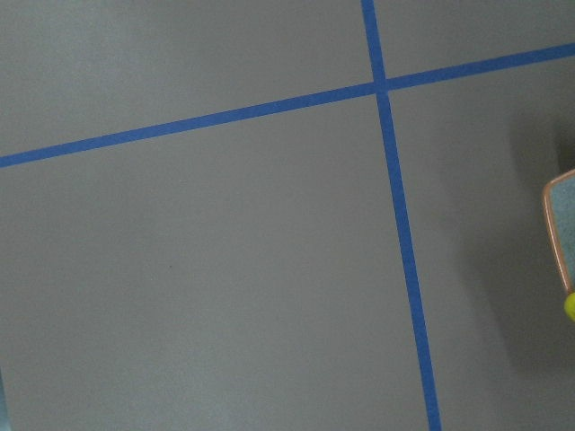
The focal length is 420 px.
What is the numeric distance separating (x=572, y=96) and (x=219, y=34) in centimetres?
29.1

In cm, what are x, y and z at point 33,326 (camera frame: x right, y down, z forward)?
(-24.2, 10.4, 39.7)

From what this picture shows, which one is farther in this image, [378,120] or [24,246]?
[24,246]

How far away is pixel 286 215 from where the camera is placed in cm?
35.9

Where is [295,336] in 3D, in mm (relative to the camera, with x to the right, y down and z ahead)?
(7, 103, 362)

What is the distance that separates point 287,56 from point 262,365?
26.8 centimetres

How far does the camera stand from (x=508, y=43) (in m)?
0.329

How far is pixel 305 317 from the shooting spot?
36.0 centimetres

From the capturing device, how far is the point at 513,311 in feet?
1.102

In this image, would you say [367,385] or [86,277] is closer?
[367,385]

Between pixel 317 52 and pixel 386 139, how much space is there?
9.3 centimetres

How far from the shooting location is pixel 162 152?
372 millimetres

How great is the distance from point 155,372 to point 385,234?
9.50 inches

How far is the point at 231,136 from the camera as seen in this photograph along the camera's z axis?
1.190ft

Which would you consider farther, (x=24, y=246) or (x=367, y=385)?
(x=24, y=246)

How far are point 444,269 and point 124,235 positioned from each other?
0.281 metres

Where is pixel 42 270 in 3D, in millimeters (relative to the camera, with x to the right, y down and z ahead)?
(-231, 50, 393)

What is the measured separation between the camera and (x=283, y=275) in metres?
0.361

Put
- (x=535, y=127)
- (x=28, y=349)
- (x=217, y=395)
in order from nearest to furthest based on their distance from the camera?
1. (x=535, y=127)
2. (x=217, y=395)
3. (x=28, y=349)

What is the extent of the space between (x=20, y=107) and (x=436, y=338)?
429mm

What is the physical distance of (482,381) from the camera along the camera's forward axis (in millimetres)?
341

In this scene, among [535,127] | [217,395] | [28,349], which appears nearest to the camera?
[535,127]

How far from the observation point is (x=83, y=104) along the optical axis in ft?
1.250
